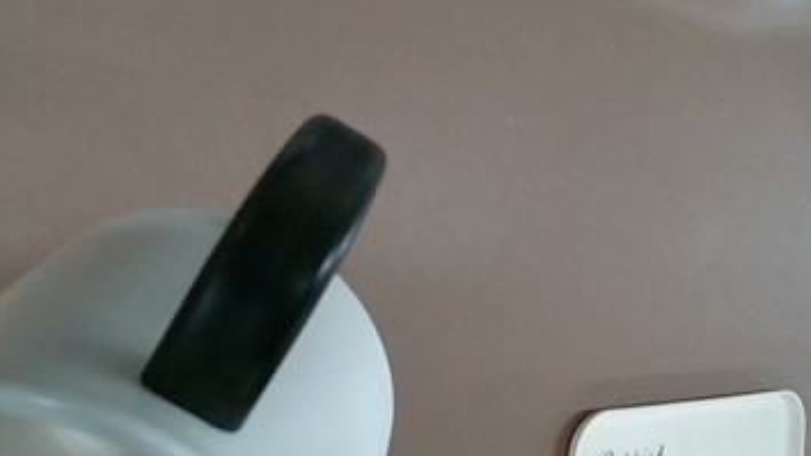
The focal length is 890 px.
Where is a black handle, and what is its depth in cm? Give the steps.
Location: (285, 244)
Edges: (186, 406), (352, 132)
Size in the image = √((352 − 186)² + (406 − 132)²) = 320 px
Physical size ≈ 4.4 cm
Depth = focal length × physical size / size in the image = 890 × 4.4 / 320 = 12.2 cm
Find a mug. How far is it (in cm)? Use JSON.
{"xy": [24, 454], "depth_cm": 19.7}
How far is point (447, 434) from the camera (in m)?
0.605
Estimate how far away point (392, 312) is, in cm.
57.7
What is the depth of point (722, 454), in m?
0.776
